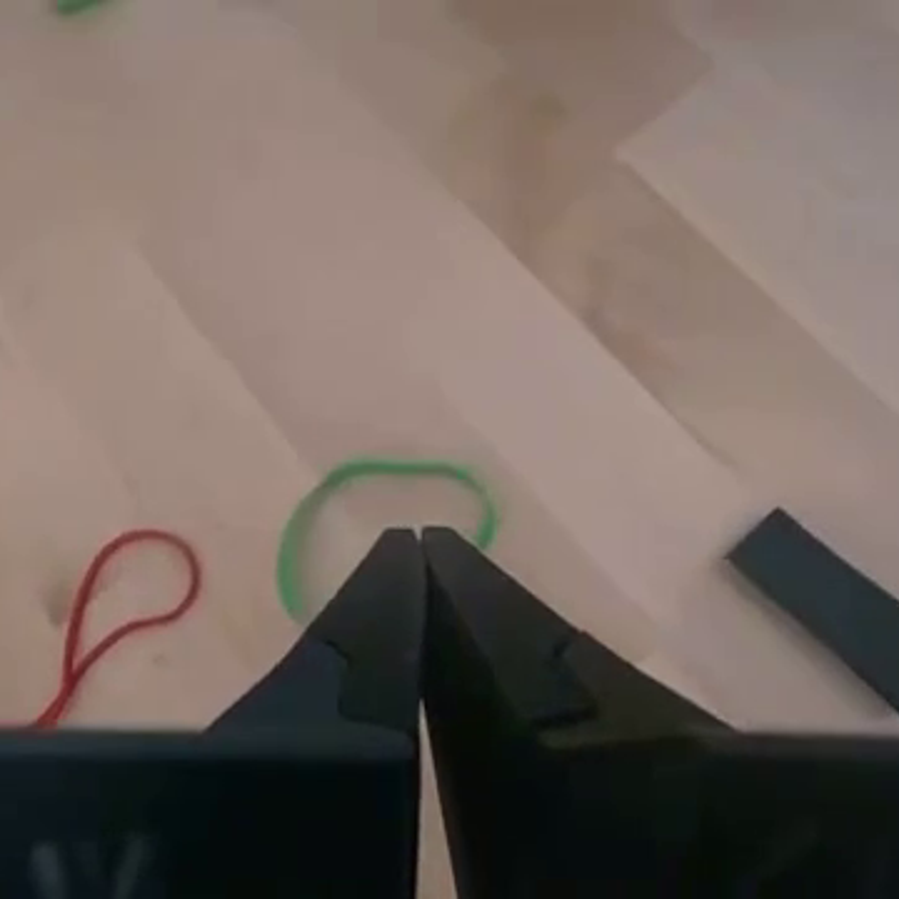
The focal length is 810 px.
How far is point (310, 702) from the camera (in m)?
0.06
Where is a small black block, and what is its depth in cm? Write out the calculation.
Position in the image: (850, 613)
Edge pixels: (827, 648), (878, 587)
Apparent span = √((878 − 827)² + (648 − 587)²) = 80 px
Real span ≈ 2.1 cm
Distance = focal length × real span / apparent span = 810 × 2.1 / 80 = 21.3 cm
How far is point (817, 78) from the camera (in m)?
0.26
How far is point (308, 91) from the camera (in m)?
0.29
